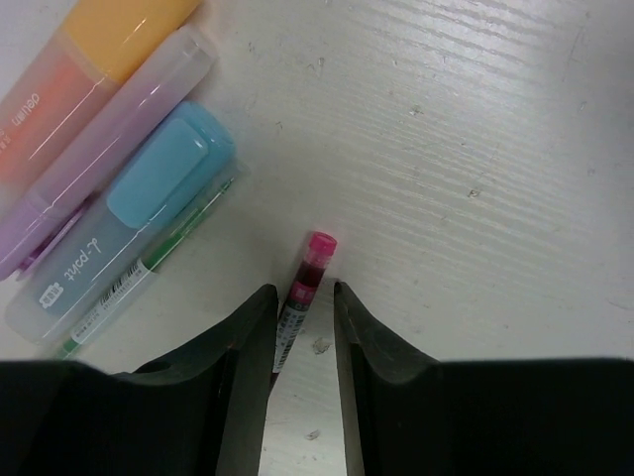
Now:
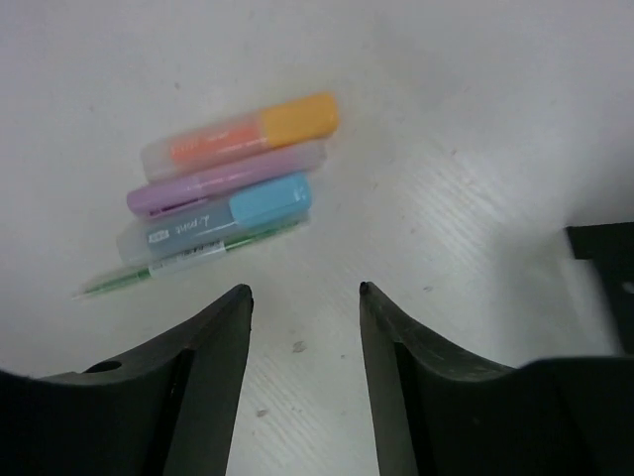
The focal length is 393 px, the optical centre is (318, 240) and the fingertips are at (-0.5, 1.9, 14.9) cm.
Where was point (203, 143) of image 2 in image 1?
[15, 131]
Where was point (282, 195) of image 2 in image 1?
[178, 156]
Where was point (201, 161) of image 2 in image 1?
[28, 163]
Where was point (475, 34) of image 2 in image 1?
out of view
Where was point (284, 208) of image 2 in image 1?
[194, 174]
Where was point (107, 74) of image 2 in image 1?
out of view
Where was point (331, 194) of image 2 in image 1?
[257, 112]
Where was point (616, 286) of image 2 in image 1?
out of view
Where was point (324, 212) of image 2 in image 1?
[261, 147]
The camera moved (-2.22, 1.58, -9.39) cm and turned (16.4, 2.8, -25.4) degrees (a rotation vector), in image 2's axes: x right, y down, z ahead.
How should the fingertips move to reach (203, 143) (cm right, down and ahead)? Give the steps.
Same point in image 1: (15, 131)
Lens distortion: small
With the camera's turn undone = (15, 131) rotated by (-16.4, -2.8, 25.4) degrees = (60, 124)
Parallax in x = 60 - 203 = -143 px
Pixels from centre = 60 - 318 = -258 px
Depth = (focal length × move right - pixels from centre × move ahead) / parallax = (393 × (-2.22) - (-258) × (-9.39)) / (-143) = (-872.46 - 2422.62) / (-143) = -3295.08 / (-143) = 23.0 cm
Right of the camera = (x - centre x) × depth / focal length = (203 - 318) × 23.0 / 393 = -6.7 cm
Down from the camera = (y - centre y) × depth / focal length = (143 - 240) × 23.0 / 393 = -5.7 cm
From the fingertips = (right, down, depth) - fingertips = (-6.7, -5.7, 23.0) - (-0.5, 1.9, 14.9) = (-6.2, -7.6, 8.1) cm
Between the fingers? no
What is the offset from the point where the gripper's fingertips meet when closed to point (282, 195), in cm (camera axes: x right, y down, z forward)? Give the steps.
Same point in image 1: (178, 156)
Lens distortion: small
With the camera's turn undone = (178, 156) rotated by (-16.4, -2.8, 25.4) degrees = (187, 211)
Parallax in x = 187 - 282 = -95 px
Pixels from centre = 187 - 318 = -131 px
Depth = (focal length × move right - pixels from centre × move ahead) / parallax = (393 × (-2.22) - (-131) × (-9.39)) / (-95) = (-872.46 - 1230.09) / (-95) = -2102.55 / (-95) = 22.1 cm
Right of the camera = (x - centre x) × depth / focal length = (282 - 318) × 22.1 / 393 = -2.0 cm
Down from the camera = (y - centre y) × depth / focal length = (195 - 240) × 22.1 / 393 = -2.5 cm
From the fingertips = (right, down, depth) - fingertips = (-2.0, -2.5, 22.1) - (-0.5, 1.9, 14.9) = (-1.5, -4.4, 7.2) cm
Between the fingers? no
